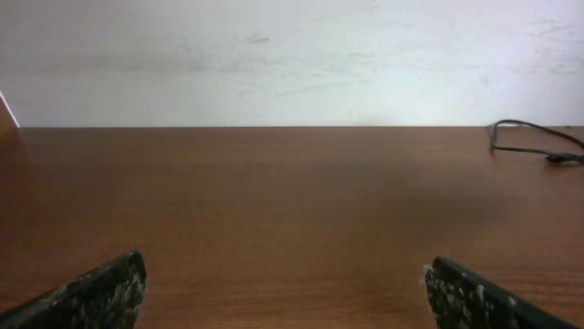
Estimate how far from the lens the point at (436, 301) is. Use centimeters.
9.2 cm
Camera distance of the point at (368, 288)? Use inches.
11.3 in
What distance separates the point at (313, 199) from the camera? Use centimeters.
41.0 cm
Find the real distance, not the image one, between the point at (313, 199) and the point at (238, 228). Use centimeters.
11.1 cm
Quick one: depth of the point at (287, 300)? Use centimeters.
27.4 cm
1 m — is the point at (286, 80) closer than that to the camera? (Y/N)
Y
